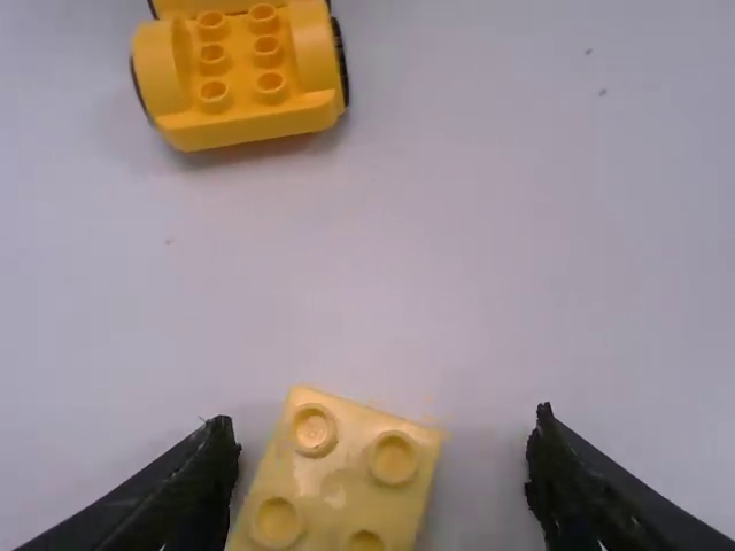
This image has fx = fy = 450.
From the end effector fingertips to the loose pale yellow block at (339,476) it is 0.014 m.
